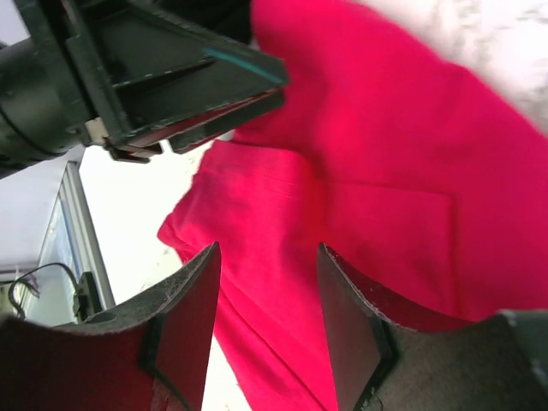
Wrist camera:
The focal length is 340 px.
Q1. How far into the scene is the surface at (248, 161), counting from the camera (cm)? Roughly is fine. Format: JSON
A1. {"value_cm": 21}

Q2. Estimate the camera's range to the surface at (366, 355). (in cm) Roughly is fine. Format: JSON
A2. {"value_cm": 7}

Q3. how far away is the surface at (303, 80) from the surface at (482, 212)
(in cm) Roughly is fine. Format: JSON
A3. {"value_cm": 12}

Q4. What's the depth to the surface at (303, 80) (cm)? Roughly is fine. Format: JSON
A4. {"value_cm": 19}

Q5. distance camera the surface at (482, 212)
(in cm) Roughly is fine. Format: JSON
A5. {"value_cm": 13}

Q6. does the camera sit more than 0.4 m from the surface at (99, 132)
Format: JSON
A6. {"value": false}

